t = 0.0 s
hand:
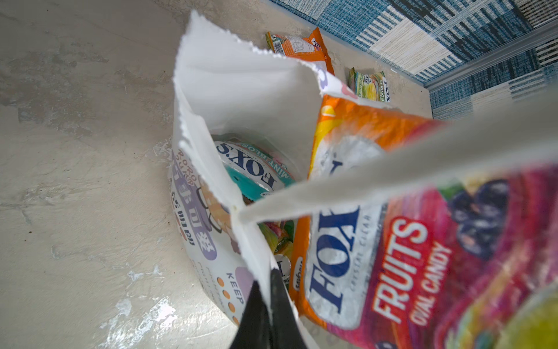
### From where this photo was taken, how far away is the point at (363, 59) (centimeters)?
About 58.6 cm.

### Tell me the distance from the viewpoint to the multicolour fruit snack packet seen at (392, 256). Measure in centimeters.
About 9.3 cm.

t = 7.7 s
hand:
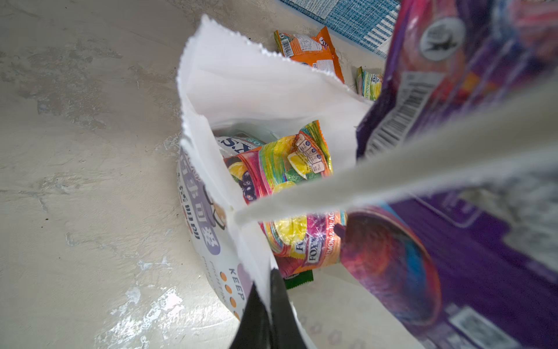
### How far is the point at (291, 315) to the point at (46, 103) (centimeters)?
About 36.9 cm.

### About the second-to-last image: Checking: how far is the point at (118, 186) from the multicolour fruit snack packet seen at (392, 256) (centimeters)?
About 31.9 cm.

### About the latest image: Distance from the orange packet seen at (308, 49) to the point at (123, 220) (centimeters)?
About 44.4 cm.

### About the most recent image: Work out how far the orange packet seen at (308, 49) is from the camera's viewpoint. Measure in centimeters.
About 41.9 cm.

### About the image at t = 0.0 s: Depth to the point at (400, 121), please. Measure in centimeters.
About 9.2 cm.

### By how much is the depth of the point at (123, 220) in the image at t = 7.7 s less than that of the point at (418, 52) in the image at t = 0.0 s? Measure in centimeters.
36.1 cm.

